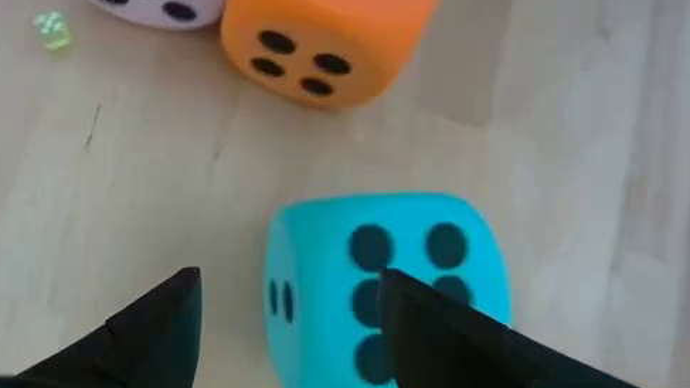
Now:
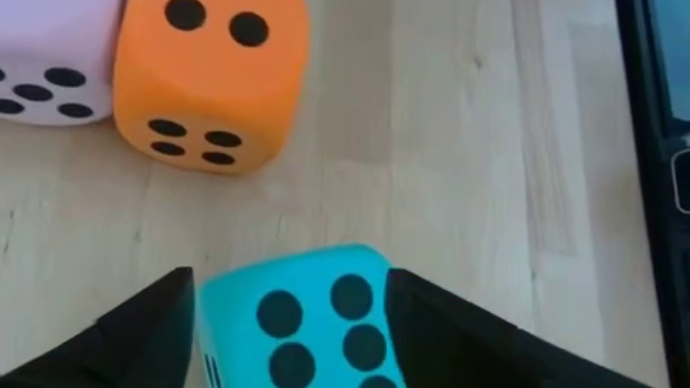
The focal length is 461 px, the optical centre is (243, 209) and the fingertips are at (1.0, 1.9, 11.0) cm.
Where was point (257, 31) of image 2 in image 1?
out of view
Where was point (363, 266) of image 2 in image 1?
[461, 218]
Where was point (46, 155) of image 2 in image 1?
[138, 56]
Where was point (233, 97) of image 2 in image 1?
[357, 17]
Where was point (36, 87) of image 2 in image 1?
out of view
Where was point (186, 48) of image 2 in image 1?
out of view
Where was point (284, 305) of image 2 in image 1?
[376, 240]
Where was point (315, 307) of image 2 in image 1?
[406, 249]
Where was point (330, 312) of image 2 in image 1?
[422, 256]
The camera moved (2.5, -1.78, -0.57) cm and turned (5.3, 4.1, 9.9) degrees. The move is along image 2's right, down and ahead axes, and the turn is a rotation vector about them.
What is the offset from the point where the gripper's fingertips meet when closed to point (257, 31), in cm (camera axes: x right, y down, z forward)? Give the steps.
Match in image 1: out of view, so can't triangulate
Depth ≈ 21.2 cm
Right of the camera = (x - centre x) × depth / focal length = (257 - 243) × 21.2 / 461 = 0.6 cm
Down from the camera = (y - centre y) × depth / focal length = (31 - 209) × 21.2 / 461 = -8.2 cm
Offset = (right, down, depth) - fingertips = (0.6, -8.2, 21.2) - (1.0, 1.9, 11.0) = (-0.4, -10.1, 10.2) cm
Is that point where the fingertips would close? no
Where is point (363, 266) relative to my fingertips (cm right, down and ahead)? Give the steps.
Match in image 1: (461, 218)
Lens distortion: small
Corrected for the turn = (461, 218) rotated by (-5.3, -4.1, -9.9) degrees = (424, 226)
Parallax in x = 424 - 363 = 61 px
Pixels from centre = 424 - 243 = 181 px
Depth = (focal length × move right - pixels from centre × move ahead) / parallax = (461 × 2.5 - 181 × (-0.57)) / 61 = (1152.5 - (-103.17)) / 61 = 1255.67 / 61 = 20.6 cm
Right of the camera = (x - centre x) × depth / focal length = (363 - 243) × 20.6 / 461 = 5.4 cm
Down from the camera = (y - centre y) × depth / focal length = (266 - 209) × 20.6 / 461 = 2.5 cm
Offset = (right, down, depth) - fingertips = (5.4, 2.5, 20.6) - (1.0, 1.9, 11.0) = (4.4, 0.6, 9.6) cm
Is that point where the fingertips would close? no
